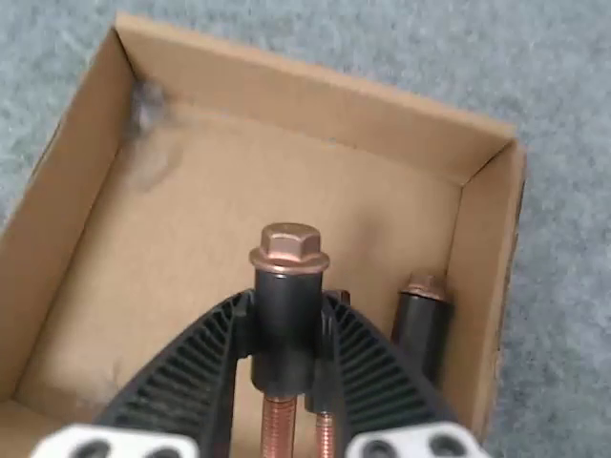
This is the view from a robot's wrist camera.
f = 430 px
Depth estimate for the cardboard box @ (315,91), please.
A: 36 mm
B: 76 mm
C: 336 mm
D: 160 mm
Answer: D
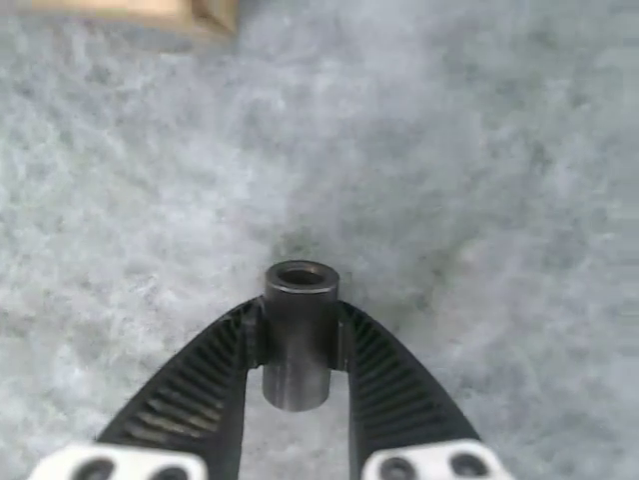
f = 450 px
Depth estimate for the spot at pixel (527,136), please.
A: 182 mm
B: 73 mm
C: 116 mm
Answer: C
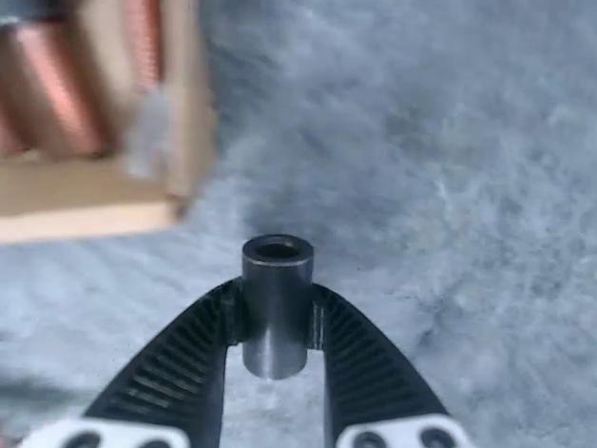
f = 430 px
Depth estimate for the spot at pixel (523,269), please.
A: 127 mm
B: 204 mm
C: 78 mm
D: 49 mm
Answer: A
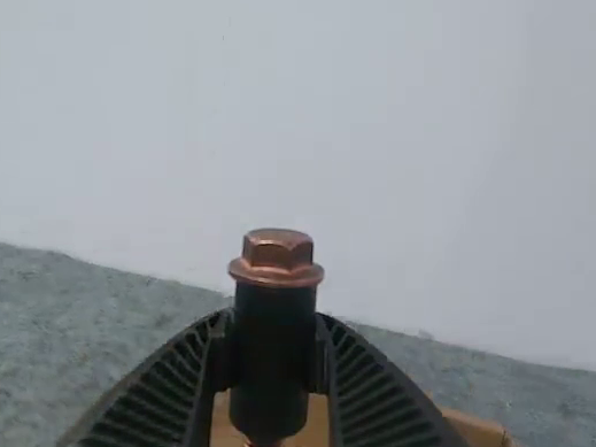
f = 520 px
Depth estimate for the copper bolt @ (275,257), please.
A: 238 mm
B: 112 mm
C: 1063 mm
D: 502 mm
Answer: B
